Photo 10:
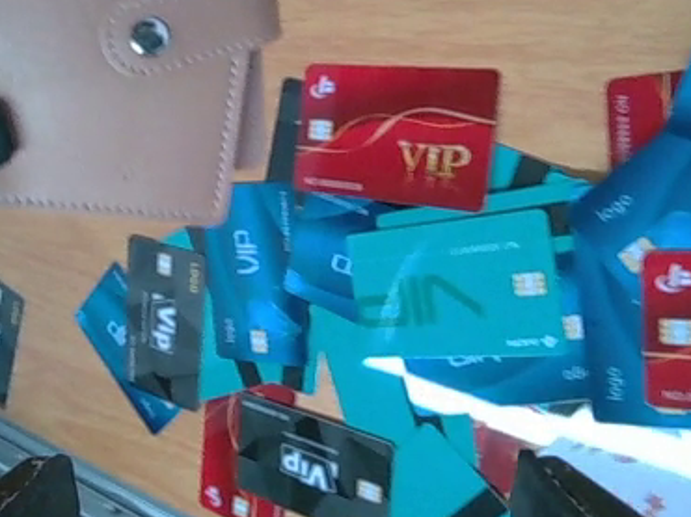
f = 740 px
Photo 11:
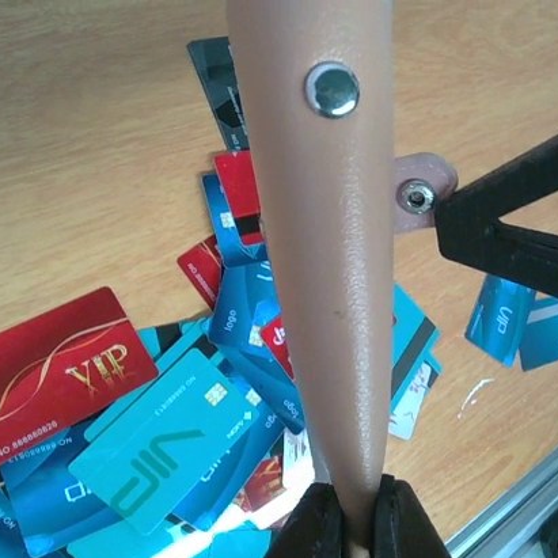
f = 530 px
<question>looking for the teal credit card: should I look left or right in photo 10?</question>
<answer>right</answer>
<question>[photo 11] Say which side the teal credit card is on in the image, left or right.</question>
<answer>left</answer>
